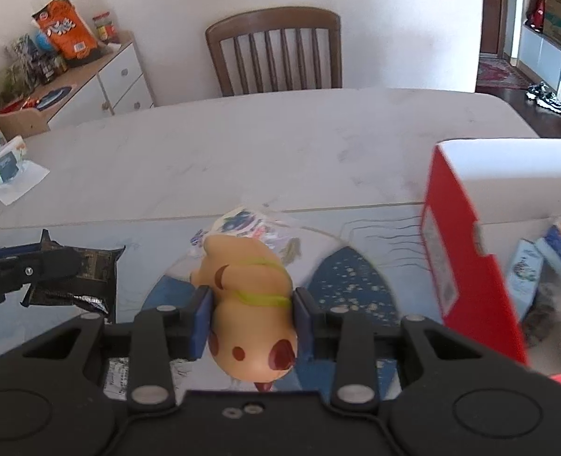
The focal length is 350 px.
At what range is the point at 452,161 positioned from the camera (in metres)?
0.28

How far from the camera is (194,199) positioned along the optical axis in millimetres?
425

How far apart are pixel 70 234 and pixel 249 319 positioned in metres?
0.39

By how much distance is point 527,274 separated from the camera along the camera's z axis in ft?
0.82

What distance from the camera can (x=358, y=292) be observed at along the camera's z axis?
311mm

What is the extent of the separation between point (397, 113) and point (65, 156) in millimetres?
594

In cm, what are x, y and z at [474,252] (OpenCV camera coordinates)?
(13.4, 1.8, 21.3)

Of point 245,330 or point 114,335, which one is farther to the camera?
point 245,330

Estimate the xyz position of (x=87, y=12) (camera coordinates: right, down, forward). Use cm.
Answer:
(-70.1, -79.3, 96.0)

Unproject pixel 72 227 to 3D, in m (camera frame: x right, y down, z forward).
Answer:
(-0.285, 0.002, 0.420)

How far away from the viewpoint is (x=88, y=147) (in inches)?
22.16

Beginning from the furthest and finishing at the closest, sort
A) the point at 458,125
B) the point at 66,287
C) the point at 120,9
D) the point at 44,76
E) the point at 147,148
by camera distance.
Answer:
the point at 120,9
the point at 44,76
the point at 147,148
the point at 458,125
the point at 66,287

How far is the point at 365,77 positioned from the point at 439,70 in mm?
299

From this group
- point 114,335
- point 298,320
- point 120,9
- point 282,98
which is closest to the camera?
point 114,335

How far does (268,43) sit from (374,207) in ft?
3.08

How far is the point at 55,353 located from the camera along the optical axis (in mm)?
69

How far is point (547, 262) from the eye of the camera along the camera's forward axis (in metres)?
0.26

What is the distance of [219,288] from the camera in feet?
0.45

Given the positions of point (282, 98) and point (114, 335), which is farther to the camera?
point (282, 98)

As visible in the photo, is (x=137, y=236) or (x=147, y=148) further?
(x=147, y=148)

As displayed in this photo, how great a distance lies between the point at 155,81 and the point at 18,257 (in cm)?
124.5

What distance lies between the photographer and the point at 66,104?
2.387 feet

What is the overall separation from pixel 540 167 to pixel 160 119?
0.59 meters
